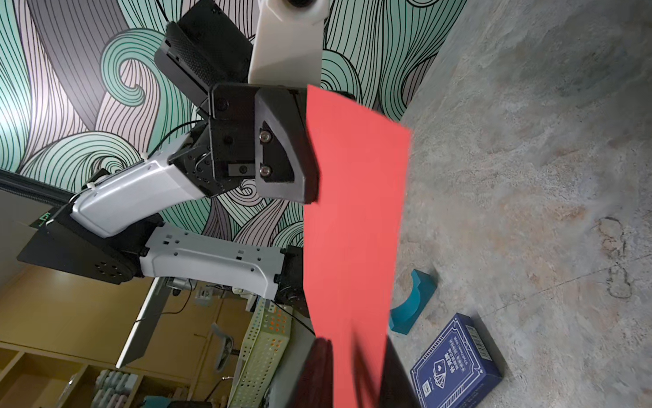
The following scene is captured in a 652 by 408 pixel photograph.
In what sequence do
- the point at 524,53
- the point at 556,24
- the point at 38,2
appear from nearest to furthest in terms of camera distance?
the point at 556,24, the point at 524,53, the point at 38,2

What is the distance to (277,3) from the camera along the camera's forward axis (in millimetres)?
175

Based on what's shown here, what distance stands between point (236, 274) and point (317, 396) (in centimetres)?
42.9

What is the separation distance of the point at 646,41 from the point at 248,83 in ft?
1.03

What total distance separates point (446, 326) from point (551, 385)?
98 millimetres

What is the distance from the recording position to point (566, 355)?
21.2 centimetres

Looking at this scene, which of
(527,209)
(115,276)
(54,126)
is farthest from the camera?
(54,126)

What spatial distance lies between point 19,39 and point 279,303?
0.69m

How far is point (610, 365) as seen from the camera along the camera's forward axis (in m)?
0.19

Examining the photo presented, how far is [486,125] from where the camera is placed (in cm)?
37.0

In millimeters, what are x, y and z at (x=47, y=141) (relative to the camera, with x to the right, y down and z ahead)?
(-628, -134, 706)

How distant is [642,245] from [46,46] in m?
0.92

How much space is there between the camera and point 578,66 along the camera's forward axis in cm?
26.8

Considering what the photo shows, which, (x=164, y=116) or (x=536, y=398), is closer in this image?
(x=536, y=398)

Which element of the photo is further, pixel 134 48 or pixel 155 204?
pixel 134 48

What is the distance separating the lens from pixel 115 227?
391mm

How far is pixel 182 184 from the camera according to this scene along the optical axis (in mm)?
329

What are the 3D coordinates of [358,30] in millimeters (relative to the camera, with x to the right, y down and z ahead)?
(70, -345, 608)

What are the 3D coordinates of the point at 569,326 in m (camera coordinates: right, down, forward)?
(0.182, 0.084, 0.216)

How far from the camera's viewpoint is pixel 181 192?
0.34 meters

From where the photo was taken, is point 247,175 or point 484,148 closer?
point 247,175

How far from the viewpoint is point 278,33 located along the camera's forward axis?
188 millimetres

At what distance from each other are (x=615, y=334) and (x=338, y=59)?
60.7cm
